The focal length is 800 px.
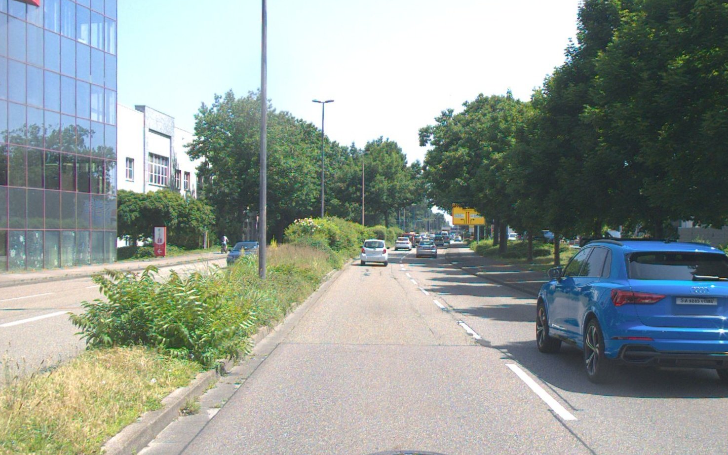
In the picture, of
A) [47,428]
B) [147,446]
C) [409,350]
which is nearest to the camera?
[47,428]

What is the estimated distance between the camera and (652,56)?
18.8 meters

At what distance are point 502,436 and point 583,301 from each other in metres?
3.60

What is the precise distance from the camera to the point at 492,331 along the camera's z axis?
14.5 meters

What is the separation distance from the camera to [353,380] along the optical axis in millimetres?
8999

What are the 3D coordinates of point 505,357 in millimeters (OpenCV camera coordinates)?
(1968, 1722, 10956)

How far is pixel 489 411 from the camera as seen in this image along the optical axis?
7425 mm

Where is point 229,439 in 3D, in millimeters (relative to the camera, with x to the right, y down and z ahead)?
(-1045, 1579, 6245)

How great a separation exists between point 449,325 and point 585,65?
45.8 feet

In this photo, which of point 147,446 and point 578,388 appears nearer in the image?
point 147,446

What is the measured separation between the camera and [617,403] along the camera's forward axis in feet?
25.6

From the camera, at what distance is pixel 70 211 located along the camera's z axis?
5030 centimetres

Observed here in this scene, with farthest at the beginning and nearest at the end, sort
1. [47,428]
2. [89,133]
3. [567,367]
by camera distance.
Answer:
[89,133]
[567,367]
[47,428]

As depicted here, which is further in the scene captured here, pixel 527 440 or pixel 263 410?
pixel 263 410

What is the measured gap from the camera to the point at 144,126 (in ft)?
259

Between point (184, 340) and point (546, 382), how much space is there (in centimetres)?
412

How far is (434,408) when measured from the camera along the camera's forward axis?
24.7ft

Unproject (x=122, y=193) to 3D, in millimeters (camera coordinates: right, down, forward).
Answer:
(-19033, -2581, 63934)

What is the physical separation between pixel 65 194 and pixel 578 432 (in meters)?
48.1

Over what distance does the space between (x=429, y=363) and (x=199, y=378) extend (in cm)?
321

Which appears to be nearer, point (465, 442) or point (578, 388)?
point (465, 442)

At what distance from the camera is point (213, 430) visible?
6.63 m

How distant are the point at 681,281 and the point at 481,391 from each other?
2.31 meters
